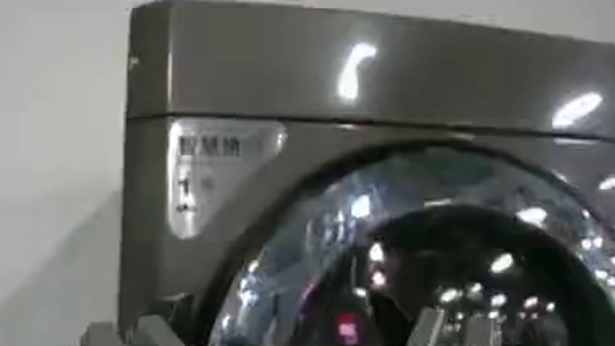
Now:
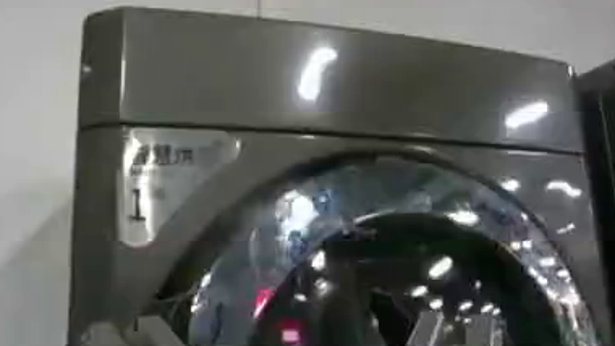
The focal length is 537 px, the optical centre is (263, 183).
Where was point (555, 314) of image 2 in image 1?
out of view
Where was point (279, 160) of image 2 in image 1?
[326, 151]
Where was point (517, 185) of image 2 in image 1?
[574, 176]
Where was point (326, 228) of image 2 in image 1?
[375, 221]
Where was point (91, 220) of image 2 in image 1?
[139, 211]
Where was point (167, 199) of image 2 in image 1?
[215, 190]
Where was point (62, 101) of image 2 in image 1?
[105, 96]
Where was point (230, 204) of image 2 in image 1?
[277, 195]
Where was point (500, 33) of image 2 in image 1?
[549, 21]
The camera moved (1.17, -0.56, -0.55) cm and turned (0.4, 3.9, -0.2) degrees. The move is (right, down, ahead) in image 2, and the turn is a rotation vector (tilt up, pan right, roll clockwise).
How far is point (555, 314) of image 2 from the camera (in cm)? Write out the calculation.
Match in image 1: out of view, so can't triangulate
Depth by eye ≈ 62.9 cm
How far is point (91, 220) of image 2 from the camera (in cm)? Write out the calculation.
Match in image 1: (139, 211)
Lens distortion: small
With the camera's turn undone = (139, 211) rotated by (-0.4, -3.9, 0.2) degrees = (100, 215)
Shift in x = 100 - 91 = 9 px, too small to triangulate
Depth by eye ≈ 53.9 cm
